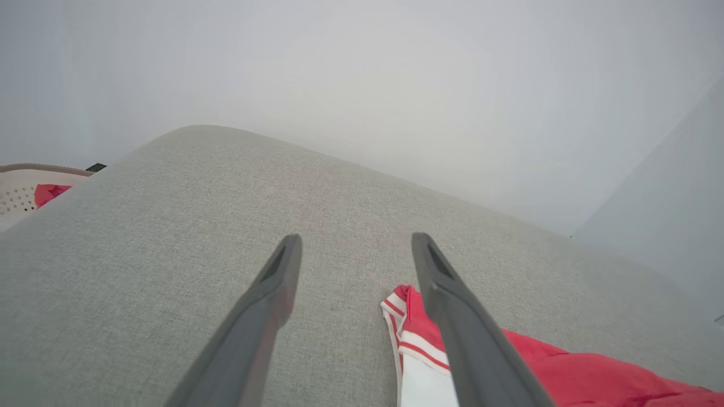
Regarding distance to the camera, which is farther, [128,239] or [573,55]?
[573,55]

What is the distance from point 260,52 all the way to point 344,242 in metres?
0.485

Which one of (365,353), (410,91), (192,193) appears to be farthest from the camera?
(410,91)

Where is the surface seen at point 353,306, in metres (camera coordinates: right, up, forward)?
(-0.006, -0.104, 0.259)

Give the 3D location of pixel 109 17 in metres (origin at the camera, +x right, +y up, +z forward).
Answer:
(-0.537, 0.384, 0.564)

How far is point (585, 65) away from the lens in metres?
0.535

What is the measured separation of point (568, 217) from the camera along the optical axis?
2.462 feet

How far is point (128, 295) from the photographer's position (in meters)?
0.215

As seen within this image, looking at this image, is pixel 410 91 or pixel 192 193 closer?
pixel 192 193

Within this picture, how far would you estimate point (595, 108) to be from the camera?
0.589 m

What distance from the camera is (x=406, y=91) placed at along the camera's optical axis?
606mm

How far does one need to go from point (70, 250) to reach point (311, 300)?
21.7cm

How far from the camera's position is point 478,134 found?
64.8 centimetres

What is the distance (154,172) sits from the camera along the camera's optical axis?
344mm

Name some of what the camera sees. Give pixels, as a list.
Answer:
- cream perforated basket (17,193)
- red cloth (47,193)

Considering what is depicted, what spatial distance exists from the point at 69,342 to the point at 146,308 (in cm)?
4.9

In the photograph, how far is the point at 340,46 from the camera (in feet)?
1.859

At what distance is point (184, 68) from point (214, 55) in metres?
0.084
